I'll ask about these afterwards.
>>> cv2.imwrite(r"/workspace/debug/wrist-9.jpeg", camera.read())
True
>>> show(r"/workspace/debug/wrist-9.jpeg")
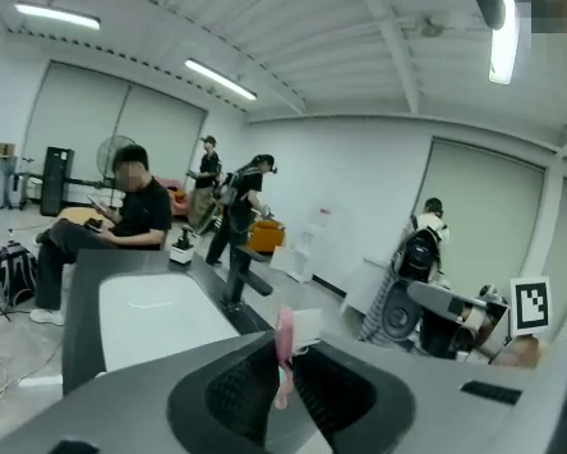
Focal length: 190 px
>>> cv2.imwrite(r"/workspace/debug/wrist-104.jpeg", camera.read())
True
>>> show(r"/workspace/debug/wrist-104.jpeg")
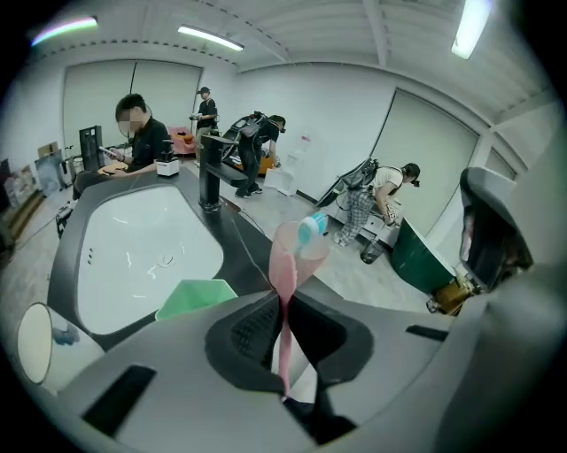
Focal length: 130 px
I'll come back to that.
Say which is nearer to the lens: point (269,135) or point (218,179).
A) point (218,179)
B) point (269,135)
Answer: A)
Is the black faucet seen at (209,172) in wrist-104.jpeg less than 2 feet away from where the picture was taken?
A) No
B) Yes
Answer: B)
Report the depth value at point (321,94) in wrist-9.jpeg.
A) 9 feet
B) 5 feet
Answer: A)
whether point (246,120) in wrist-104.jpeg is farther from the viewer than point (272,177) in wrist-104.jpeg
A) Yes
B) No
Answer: B)
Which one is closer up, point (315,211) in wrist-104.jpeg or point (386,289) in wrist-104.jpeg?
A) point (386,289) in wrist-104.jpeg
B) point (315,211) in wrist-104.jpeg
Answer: A)
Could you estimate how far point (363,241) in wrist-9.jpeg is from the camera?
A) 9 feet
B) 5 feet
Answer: A)
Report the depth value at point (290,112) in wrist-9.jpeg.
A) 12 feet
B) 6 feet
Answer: A)
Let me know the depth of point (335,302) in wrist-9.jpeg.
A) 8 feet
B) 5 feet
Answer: A)
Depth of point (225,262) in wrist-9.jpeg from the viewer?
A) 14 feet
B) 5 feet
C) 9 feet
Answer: C)
